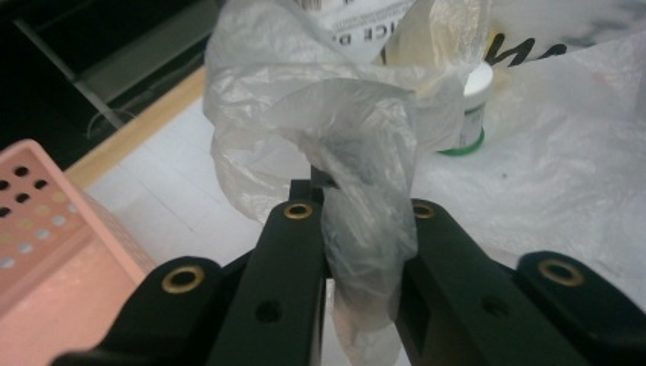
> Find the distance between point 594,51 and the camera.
roughly 10.4 in
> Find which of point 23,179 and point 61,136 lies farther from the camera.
point 61,136
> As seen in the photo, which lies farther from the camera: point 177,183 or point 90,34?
point 90,34
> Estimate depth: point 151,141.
roughly 13.9 in
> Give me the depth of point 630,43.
roughly 10.2 in
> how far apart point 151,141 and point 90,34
roughly 52.4 in
